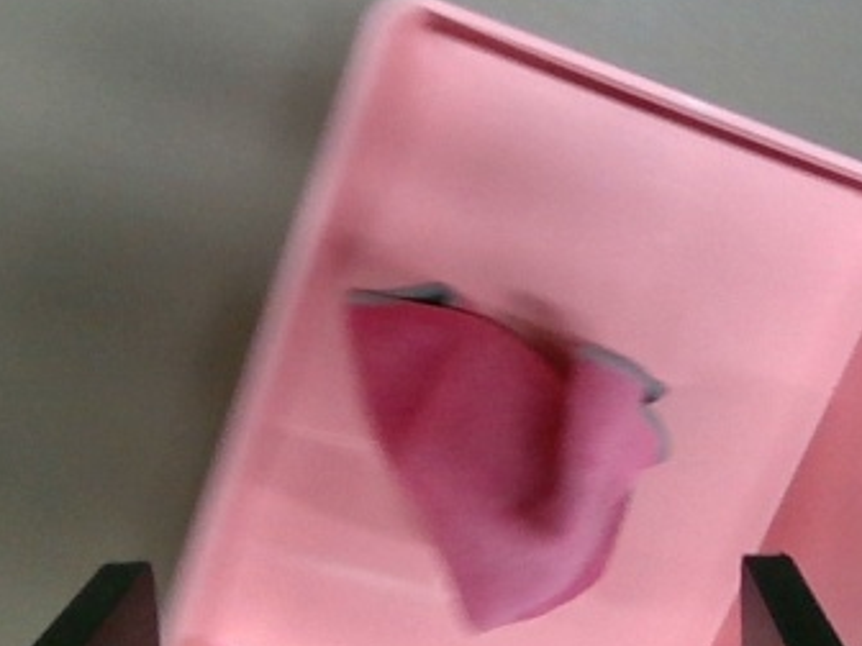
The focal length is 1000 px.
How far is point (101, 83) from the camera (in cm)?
38.6
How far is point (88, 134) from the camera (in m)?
0.390
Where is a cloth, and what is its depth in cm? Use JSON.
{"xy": [501, 452], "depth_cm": 37.2}
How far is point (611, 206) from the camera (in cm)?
40.3
